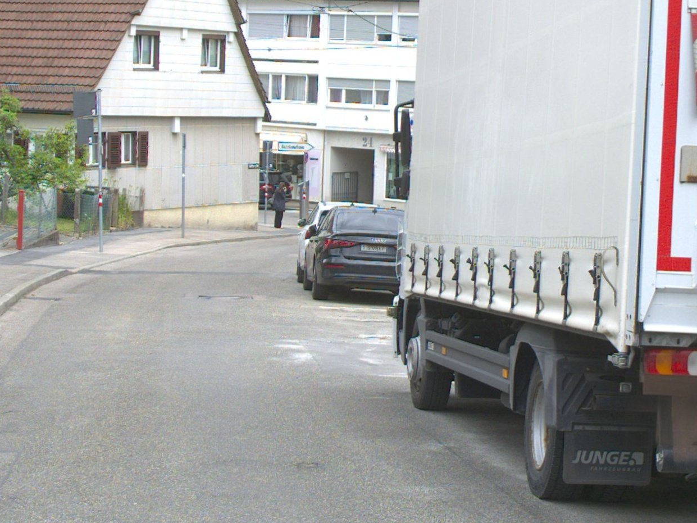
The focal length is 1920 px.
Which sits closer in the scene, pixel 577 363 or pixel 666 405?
pixel 666 405

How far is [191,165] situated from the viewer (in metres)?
59.9

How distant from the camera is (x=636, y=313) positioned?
781 centimetres

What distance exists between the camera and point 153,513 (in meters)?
9.38

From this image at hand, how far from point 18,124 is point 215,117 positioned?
1057 cm

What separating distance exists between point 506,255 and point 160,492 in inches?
91.4

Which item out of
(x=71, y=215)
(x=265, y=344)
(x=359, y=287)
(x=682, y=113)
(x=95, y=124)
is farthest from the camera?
(x=95, y=124)

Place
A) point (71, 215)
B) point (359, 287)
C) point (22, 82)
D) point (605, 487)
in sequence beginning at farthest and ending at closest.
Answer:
point (22, 82) → point (71, 215) → point (359, 287) → point (605, 487)

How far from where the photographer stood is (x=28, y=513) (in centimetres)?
932

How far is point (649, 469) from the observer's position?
9.45 m

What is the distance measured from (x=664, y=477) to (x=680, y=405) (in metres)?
1.74

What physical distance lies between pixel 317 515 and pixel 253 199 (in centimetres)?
5330

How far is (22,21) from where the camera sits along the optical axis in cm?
5938

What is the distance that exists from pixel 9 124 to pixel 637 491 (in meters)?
49.8

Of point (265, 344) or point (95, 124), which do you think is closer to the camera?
point (265, 344)

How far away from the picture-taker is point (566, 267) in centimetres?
910

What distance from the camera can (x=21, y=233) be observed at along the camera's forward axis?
1748 inches

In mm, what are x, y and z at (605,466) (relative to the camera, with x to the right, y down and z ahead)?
(1249, 989, 9395)

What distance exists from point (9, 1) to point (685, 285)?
5457 cm

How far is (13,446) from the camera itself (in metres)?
11.9

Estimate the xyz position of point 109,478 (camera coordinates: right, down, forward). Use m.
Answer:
(-1.32, 1.19, 10.57)

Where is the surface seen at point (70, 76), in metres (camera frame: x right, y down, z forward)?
(-8.24, -5.47, 56.86)
